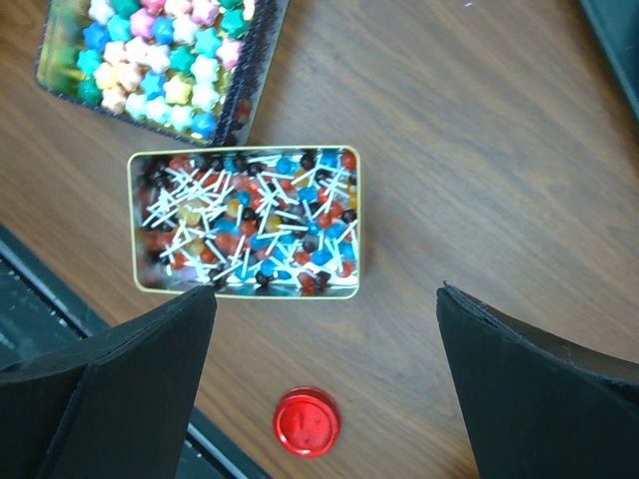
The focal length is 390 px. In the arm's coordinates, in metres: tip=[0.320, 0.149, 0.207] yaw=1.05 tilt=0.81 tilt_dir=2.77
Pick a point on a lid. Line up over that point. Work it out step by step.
Lid: pixel (307, 421)
Going straight down, the gripper lands at: (357, 252)
Offset right in the picture ≈ -0.048 m
Offset up in the picture ≈ -0.160 m
Picture right, in the arm's axes = (cos(yaw), sin(yaw)) = (cos(1.05), sin(1.05)) = (0.498, 0.867)
Picture up, in the arm's axes = (-sin(yaw), cos(yaw)) = (-0.867, 0.498)
Move = offset right × picture right + offset up × picture up = -0.048 × (0.498, 0.867) + (-0.160) × (-0.867, 0.498) = (0.115, -0.121) m
New position = tip + move = (0.320, 0.149) + (0.115, -0.121) = (0.435, 0.028) m
Length of the move = √(0.115² + (-0.121)²) = 0.167 m
Already lined up (within 0.02 m)? 0.167 ≥ 0.02, so no
